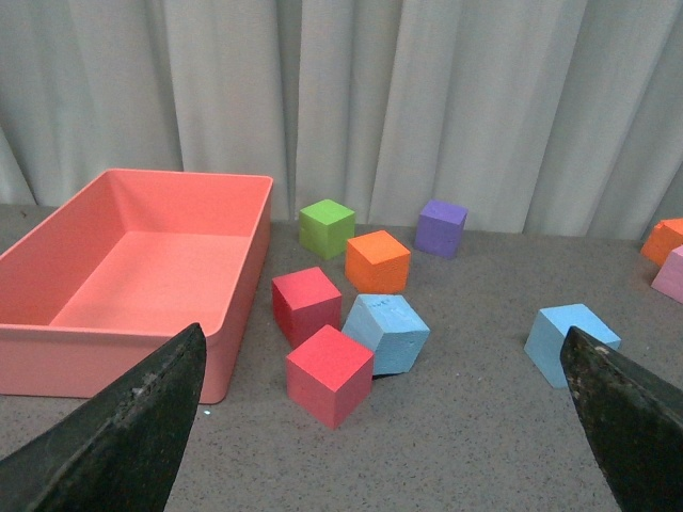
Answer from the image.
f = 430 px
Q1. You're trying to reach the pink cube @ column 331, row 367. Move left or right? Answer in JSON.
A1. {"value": "left"}

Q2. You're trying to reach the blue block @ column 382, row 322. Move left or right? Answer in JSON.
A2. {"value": "right"}

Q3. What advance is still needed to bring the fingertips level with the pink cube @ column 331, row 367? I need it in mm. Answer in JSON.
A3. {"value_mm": 206}

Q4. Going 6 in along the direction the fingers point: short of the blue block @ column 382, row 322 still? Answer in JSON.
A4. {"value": true}

